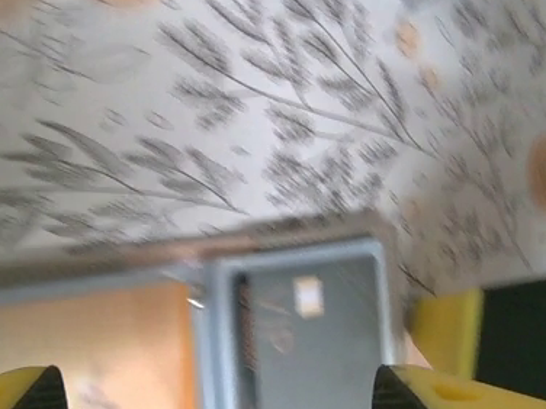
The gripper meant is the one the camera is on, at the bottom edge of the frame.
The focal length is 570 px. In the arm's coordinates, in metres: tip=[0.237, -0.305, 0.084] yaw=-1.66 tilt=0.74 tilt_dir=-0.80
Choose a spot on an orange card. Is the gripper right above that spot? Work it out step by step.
Orange card: pixel (102, 373)
Going straight down, the gripper lands at: (98, 336)
Gap right in the picture ≈ 0.001 m
Gap up in the picture ≈ -0.010 m
Picture right, in the arm's axes = (cos(yaw), sin(yaw)) = (cos(-1.66), sin(-1.66)) = (-0.089, -0.996)
Picture up, in the arm's axes = (-sin(yaw), cos(yaw)) = (0.996, -0.089)
Move = gap right * picture right + gap up * picture up = 0.001 * (-0.089, -0.996) + (-0.010) * (0.996, -0.089) = (-0.010, 0.000) m
Goal = tip + move = (0.237, -0.305) + (-0.010, 0.000) = (0.227, -0.305) m
Distance to move = sqrt((-0.010)^2 + 0.000^2) = 0.010 m
Lined up (within 0.02 m)? 0.010 < 0.02, so yes
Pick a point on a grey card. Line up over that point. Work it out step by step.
Grey card: pixel (305, 373)
Going straight down, the gripper lands at: (98, 336)
Gap right in the picture ≈ 0.066 m
Gap up in the picture ≈ -0.018 m
Picture right, in the arm's axes = (cos(yaw), sin(yaw)) = (cos(-1.66), sin(-1.66)) = (-0.089, -0.996)
Picture up, in the arm's axes = (-sin(yaw), cos(yaw)) = (0.996, -0.089)
Move = gap right * picture right + gap up * picture up = 0.066 * (-0.089, -0.996) + (-0.018) * (0.996, -0.089) = (-0.024, -0.064) m
Goal = tip + move = (0.237, -0.305) + (-0.024, -0.064) = (0.213, -0.369) m
Distance to move = sqrt((-0.024)^2 + (-0.064)^2) = 0.068 m
Already lined up (within 0.02 m)? 0.068 >= 0.02, so no
